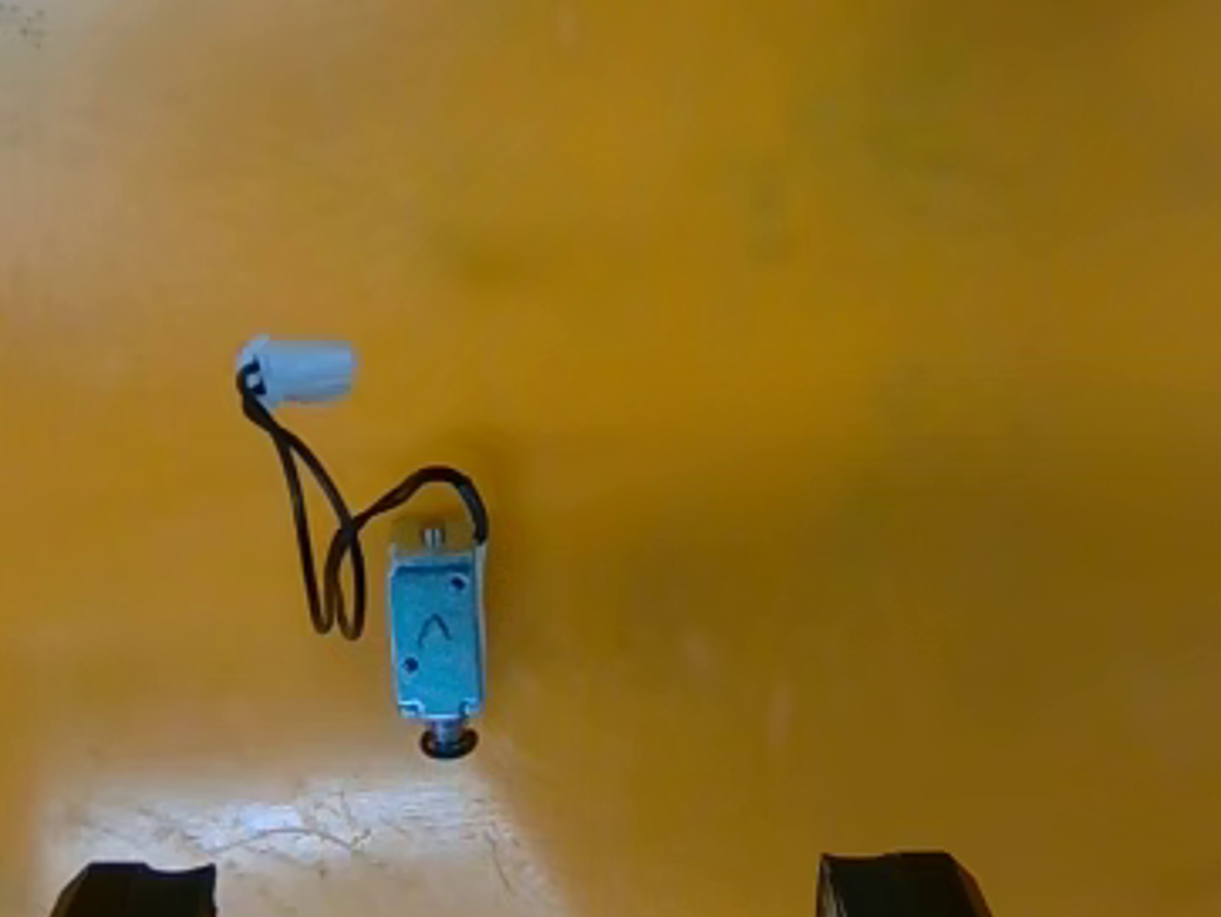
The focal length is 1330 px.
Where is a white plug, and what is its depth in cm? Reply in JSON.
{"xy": [278, 369], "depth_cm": 15.5}
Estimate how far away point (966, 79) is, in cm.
14.5
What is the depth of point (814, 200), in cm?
14.9
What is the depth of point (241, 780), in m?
0.170
